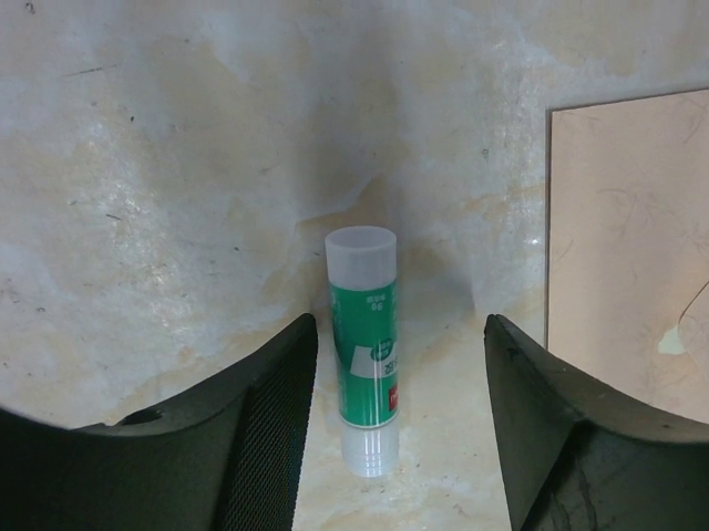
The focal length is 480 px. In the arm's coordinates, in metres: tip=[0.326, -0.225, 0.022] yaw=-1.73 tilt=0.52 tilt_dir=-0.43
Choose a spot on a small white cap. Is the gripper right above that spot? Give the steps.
Small white cap: at (369, 443)
Going straight down, the gripper lands at: (402, 327)
Error right in the image ≈ -0.012 m
Error up in the image ≈ -0.035 m
Image right, in the arm's axes = (cos(yaw), sin(yaw)) = (cos(-1.73), sin(-1.73)) = (-0.159, -0.987)
Image up, in the arm's axes = (-sin(yaw), cos(yaw)) = (0.987, -0.159)
Move = error right * image right + error up * image up = -0.012 * (-0.159, -0.987) + (-0.035) * (0.987, -0.159) = (-0.033, 0.017) m
Goal = tip + move = (0.326, -0.225) + (-0.033, 0.017) = (0.293, -0.208) m
Length of the move = sqrt((-0.033)^2 + 0.017^2) = 0.037 m
Lined up (within 0.02 m)? 0.037 >= 0.02, so no
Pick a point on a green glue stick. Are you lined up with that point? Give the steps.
Green glue stick: at (360, 246)
Going straight down, the gripper lands at: (402, 327)
Error right in the image ≈ -0.012 m
Error up in the image ≈ 0.030 m
Image right, in the arm's axes = (cos(yaw), sin(yaw)) = (cos(-1.73), sin(-1.73)) = (-0.159, -0.987)
Image up, in the arm's axes = (-sin(yaw), cos(yaw)) = (0.987, -0.159)
Move = error right * image right + error up * image up = -0.012 * (-0.159, -0.987) + 0.030 * (0.987, -0.159) = (0.032, 0.007) m
Goal = tip + move = (0.326, -0.225) + (0.032, 0.007) = (0.358, -0.218) m
Length of the move = sqrt(0.032^2 + 0.007^2) = 0.033 m
Lined up (within 0.02 m)? 0.033 >= 0.02, so no
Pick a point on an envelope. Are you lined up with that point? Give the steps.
Envelope: at (706, 181)
Going straight down, the gripper lands at: (402, 327)
Error right in the image ≈ 0.098 m
Error up in the image ≈ 0.043 m
Image right, in the arm's axes = (cos(yaw), sin(yaw)) = (cos(-1.73), sin(-1.73)) = (-0.159, -0.987)
Image up, in the arm's axes = (-sin(yaw), cos(yaw)) = (0.987, -0.159)
Move = error right * image right + error up * image up = 0.098 * (-0.159, -0.987) + 0.043 * (0.987, -0.159) = (0.027, -0.104) m
Goal = tip + move = (0.326, -0.225) + (0.027, -0.104) = (0.353, -0.329) m
Length of the move = sqrt(0.027^2 + (-0.104)^2) = 0.107 m
Lined up (within 0.02 m)? 0.107 >= 0.02, so no
